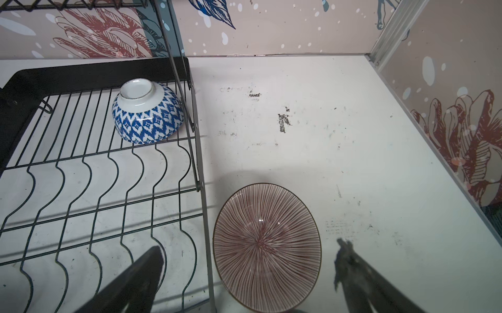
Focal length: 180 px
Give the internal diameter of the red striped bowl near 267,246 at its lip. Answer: 0.11 meters.
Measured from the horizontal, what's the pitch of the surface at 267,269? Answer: 22°.
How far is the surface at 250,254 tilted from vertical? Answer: 72°.
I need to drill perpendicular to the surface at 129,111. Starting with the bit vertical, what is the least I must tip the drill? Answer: 32°.
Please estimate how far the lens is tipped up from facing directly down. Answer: 32°.
